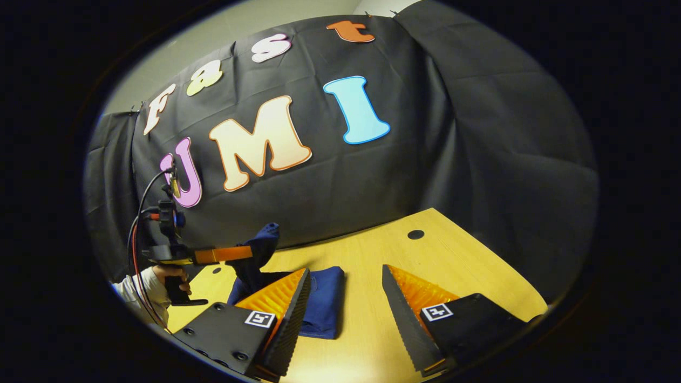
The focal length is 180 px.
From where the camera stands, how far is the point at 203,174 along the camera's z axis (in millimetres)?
533

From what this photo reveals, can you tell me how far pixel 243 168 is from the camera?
0.554m

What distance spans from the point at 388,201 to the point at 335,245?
27.0 centimetres

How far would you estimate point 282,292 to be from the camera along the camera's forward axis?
98 millimetres

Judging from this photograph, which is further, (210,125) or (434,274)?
(210,125)

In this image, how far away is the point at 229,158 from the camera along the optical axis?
54.2 cm

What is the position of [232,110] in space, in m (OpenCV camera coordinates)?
(-0.438, -0.376, 0.522)

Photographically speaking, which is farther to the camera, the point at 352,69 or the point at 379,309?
the point at 352,69

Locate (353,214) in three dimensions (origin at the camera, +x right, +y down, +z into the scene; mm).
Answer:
(49, 96, 628)

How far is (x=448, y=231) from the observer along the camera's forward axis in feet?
1.474

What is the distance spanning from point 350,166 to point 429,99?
0.467 metres

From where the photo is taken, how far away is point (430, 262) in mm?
361

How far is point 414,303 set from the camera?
7.7 cm

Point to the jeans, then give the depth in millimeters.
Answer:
(326,299), 309 millimeters

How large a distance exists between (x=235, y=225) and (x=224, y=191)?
0.171m

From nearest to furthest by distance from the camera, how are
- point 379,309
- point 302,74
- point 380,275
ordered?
point 379,309, point 380,275, point 302,74

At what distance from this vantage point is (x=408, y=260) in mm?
401

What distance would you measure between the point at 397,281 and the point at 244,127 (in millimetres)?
688
